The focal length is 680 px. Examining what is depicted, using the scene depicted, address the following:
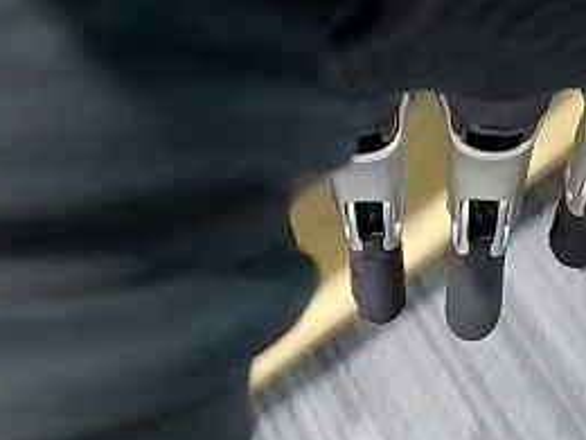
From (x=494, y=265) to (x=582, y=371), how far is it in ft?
1.490

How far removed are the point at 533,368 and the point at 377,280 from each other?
0.476 m

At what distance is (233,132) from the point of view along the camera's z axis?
57mm

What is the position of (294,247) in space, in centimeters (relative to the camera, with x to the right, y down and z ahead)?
(0.0, 0.3, 6.6)

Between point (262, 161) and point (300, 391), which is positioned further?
point (300, 391)

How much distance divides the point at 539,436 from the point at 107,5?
586mm

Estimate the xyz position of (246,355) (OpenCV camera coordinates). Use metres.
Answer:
(-0.004, 0.012, 0.061)

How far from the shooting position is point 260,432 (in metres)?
0.726

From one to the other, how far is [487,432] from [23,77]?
0.599m

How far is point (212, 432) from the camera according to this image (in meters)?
0.060

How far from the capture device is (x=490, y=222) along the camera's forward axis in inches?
6.03

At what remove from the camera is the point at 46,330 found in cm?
5.6

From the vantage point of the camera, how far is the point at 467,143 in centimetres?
13.1

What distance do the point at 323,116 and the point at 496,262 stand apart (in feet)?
0.379

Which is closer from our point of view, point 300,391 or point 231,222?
point 231,222

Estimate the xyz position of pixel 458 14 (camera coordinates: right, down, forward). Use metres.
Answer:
(0.016, -0.019, 0.068)

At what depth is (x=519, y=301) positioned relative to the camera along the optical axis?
614mm

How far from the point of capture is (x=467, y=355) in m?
0.624

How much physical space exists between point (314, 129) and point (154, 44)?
14mm

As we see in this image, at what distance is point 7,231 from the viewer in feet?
0.180

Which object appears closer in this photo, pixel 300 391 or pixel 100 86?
pixel 100 86
